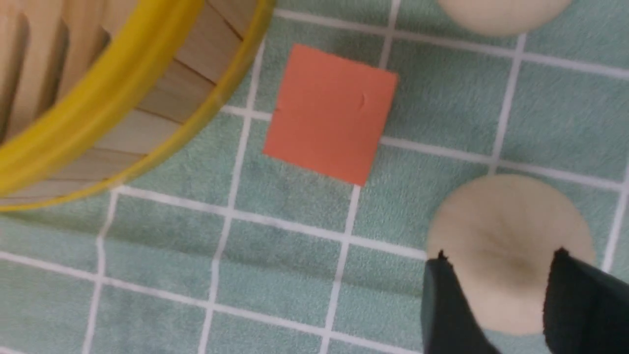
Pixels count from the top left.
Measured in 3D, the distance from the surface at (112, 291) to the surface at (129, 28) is 122 millimetres.
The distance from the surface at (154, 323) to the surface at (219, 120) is 90 millimetres.
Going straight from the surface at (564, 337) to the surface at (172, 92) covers 128 millimetres.
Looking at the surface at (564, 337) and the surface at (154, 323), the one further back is the surface at (154, 323).
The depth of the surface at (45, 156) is 118 millimetres.
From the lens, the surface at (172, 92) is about 139 millimetres away.
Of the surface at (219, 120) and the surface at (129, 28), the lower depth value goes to the surface at (129, 28).
